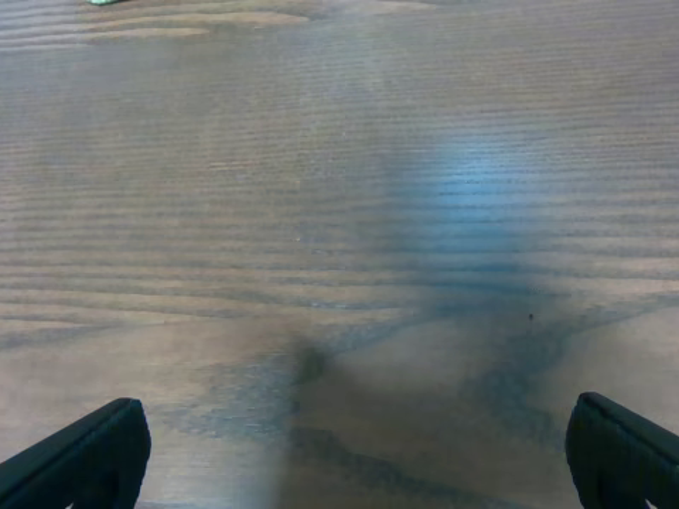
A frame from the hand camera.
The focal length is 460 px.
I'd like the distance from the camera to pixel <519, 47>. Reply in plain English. About 23.7 centimetres from the camera.
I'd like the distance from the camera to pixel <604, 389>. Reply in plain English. About 16.0 centimetres from the camera.
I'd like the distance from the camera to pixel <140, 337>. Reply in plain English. About 19.2 centimetres from the camera.
